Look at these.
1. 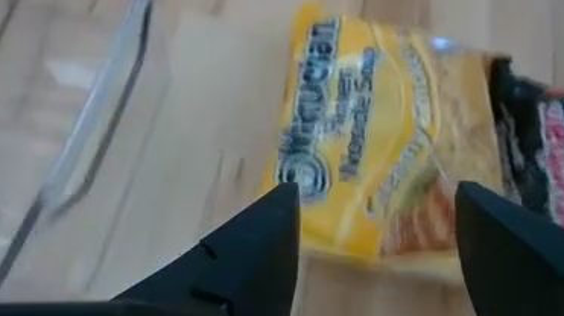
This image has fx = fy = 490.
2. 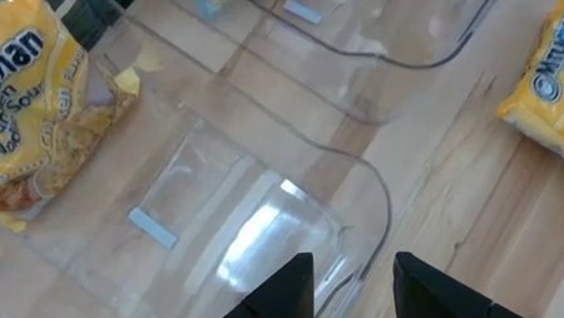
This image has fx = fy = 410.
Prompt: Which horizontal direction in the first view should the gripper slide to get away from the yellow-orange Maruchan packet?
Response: left

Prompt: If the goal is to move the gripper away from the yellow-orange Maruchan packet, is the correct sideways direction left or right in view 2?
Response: right

